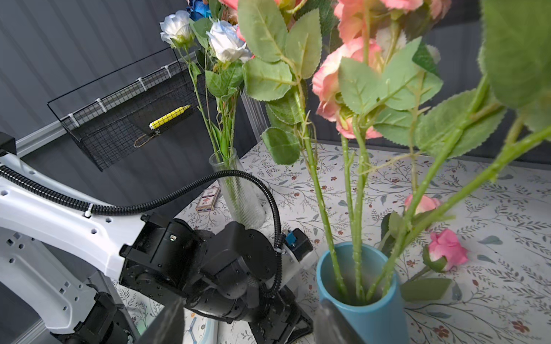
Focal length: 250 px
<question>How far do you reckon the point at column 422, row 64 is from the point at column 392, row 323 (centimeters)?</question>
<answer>19.9</answer>
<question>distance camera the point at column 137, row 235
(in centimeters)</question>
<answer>26.5</answer>
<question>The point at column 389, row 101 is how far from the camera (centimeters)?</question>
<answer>18.3</answer>
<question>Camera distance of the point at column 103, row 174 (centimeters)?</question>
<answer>66.3</answer>
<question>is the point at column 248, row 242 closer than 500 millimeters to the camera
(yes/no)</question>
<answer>Yes.</answer>
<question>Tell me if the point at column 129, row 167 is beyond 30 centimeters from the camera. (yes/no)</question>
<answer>Yes.</answer>
